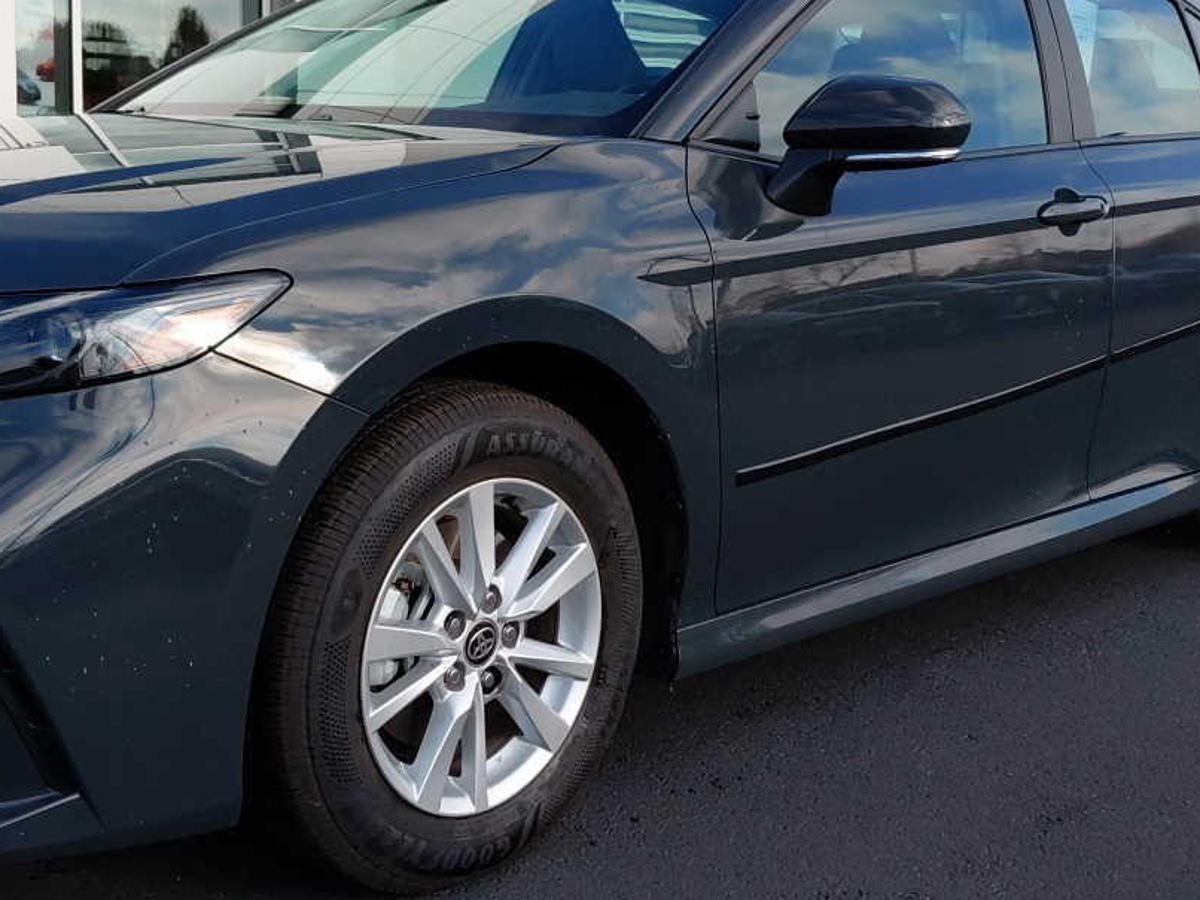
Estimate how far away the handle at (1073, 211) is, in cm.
324.0
